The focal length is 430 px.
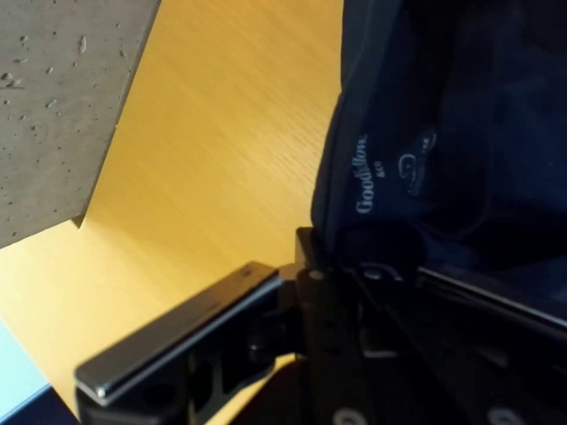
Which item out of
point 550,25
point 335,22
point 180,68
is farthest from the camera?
point 180,68

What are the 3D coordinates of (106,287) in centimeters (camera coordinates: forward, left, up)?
(58.0, 24.5, -10.3)

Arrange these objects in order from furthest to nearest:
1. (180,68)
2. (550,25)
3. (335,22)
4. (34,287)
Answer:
(34,287)
(180,68)
(335,22)
(550,25)

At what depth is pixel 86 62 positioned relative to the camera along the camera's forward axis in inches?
14.33

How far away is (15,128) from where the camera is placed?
0.351 meters

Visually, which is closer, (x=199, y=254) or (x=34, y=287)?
(x=199, y=254)

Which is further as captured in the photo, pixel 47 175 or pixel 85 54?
pixel 47 175

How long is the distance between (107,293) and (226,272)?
0.232 m

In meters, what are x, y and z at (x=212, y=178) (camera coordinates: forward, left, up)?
(0.420, 0.070, 0.033)

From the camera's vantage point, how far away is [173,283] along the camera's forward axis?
19.82 inches

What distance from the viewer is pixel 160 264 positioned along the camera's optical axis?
50.4 centimetres

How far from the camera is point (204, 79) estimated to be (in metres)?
0.388

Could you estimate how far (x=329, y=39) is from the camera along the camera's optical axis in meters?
0.322

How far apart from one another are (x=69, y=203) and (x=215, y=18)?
0.950 feet

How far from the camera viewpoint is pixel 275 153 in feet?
1.230

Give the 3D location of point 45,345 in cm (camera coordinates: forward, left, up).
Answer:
(75.4, 43.1, -24.1)

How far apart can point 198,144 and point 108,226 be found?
0.660 ft

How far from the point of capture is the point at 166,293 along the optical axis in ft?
1.701

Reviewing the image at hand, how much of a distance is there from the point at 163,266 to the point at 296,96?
267 mm

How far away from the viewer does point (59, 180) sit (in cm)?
45.4

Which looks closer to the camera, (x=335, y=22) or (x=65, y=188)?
(x=335, y=22)

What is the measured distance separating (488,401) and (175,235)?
0.426 meters

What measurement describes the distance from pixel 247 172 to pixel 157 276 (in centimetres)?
20.4
